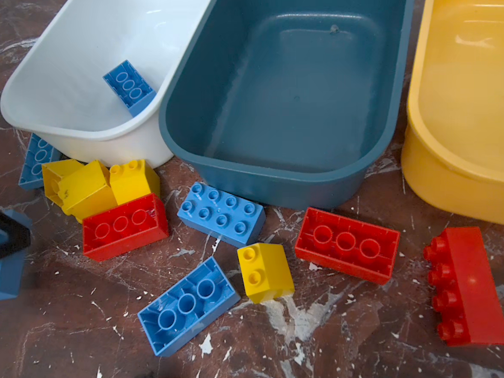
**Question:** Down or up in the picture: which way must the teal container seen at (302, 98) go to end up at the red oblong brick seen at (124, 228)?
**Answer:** down

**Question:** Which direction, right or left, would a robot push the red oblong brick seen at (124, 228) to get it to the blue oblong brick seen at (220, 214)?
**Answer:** right

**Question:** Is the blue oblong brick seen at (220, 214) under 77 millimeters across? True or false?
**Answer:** true

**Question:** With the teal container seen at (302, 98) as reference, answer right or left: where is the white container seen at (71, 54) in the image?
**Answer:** left

